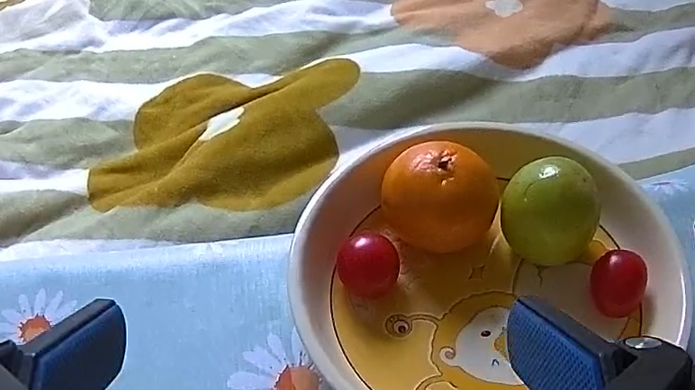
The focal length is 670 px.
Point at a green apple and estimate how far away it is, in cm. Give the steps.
Pixel: (548, 204)
Endpoints: (550, 157), (550, 265)
Size in pixels = 265 - 157 = 108 px
Physical size ≈ 5.5 cm
Distance from the camera = focal length · physical size / size in pixels = 670 · 5.5 / 108 = 34.1 cm
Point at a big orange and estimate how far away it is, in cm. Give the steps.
Pixel: (438, 191)
Endpoints: (382, 196), (498, 196)
Size in pixels = 498 - 382 = 116 px
Physical size ≈ 5.9 cm
Distance from the camera = focal length · physical size / size in pixels = 670 · 5.9 / 116 = 34.1 cm
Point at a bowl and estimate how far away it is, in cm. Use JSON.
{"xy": [408, 358], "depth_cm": 30.8}
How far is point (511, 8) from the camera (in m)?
0.84
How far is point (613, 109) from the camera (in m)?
0.70
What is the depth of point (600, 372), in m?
0.10
